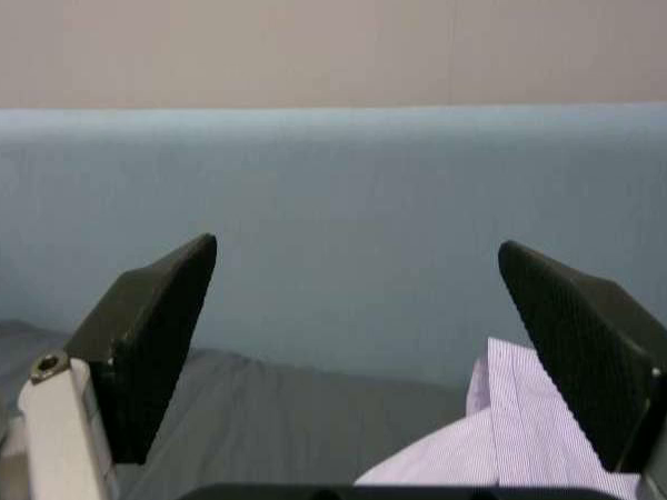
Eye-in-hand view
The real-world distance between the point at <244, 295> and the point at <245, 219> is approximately 0.12 metres.
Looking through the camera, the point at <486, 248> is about 0.63 metres away.
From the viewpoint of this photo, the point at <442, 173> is 0.61 metres away.
